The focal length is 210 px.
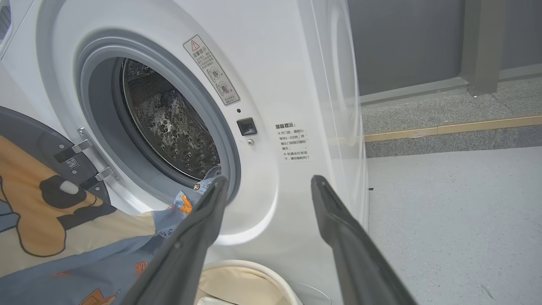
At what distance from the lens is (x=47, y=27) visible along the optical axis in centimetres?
29.8

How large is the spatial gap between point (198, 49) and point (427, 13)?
3.512ft

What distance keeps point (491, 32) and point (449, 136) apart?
41.7 centimetres

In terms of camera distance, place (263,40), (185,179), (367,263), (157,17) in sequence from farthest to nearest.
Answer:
(185,179) > (157,17) > (263,40) > (367,263)

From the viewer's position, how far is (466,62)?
855 mm

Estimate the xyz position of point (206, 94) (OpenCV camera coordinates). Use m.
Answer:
(-0.081, -0.074, 0.268)

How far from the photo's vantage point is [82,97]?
368mm

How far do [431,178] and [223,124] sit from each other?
0.78 m

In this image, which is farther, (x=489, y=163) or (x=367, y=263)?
(x=489, y=163)

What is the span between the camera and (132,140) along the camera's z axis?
480mm

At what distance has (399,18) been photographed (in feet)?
2.89

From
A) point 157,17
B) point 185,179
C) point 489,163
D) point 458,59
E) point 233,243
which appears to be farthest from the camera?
point 458,59

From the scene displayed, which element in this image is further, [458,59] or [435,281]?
[458,59]

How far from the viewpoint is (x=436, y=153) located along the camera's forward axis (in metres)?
0.81

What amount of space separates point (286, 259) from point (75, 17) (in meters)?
0.50

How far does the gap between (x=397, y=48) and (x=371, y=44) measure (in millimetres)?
117

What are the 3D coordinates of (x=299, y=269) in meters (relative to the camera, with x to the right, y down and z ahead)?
(0.055, 0.217, 0.385)

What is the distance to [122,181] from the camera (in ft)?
1.63

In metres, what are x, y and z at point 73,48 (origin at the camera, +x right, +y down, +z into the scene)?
(-0.306, -0.162, 0.312)

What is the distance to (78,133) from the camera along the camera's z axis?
1.451 ft

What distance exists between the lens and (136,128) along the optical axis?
1.619 feet

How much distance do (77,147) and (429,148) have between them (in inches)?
43.68

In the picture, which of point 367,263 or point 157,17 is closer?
point 367,263
